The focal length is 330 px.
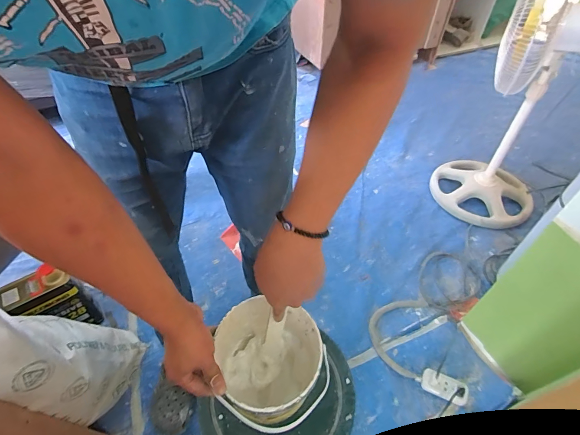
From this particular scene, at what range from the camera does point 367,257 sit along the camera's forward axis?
128.0cm

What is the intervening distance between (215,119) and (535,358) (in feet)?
3.085

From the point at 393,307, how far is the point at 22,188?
107.7 cm

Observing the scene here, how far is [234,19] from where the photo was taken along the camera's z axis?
10.58 inches

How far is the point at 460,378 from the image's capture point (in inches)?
38.14

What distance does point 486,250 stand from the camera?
1.255m

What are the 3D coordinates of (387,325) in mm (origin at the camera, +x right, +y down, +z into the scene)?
(322, 354, 1084)

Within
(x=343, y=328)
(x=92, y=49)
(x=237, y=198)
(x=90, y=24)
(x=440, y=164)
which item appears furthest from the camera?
(x=440, y=164)

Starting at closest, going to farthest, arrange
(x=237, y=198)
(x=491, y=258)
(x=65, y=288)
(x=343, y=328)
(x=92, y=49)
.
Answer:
1. (x=92, y=49)
2. (x=237, y=198)
3. (x=65, y=288)
4. (x=343, y=328)
5. (x=491, y=258)

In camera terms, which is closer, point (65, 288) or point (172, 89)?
point (172, 89)

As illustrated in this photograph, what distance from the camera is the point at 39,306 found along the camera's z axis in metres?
0.874

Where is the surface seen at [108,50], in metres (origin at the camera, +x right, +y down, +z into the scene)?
(-0.136, -0.125, 0.247)

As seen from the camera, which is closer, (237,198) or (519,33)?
(237,198)

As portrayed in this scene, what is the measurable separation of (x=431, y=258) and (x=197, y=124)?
1.067 meters

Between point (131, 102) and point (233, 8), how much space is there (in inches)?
10.01

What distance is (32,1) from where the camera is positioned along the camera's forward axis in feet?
0.590

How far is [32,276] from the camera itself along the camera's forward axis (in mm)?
917

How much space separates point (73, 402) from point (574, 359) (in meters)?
1.068

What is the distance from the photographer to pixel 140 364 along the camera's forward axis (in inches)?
38.15

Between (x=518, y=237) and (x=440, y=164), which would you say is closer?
(x=518, y=237)

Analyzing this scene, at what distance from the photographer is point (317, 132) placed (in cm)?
34.2

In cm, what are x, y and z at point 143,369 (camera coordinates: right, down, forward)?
(-42.9, 44.5, 96.4)

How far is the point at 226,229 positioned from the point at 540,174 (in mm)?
1370
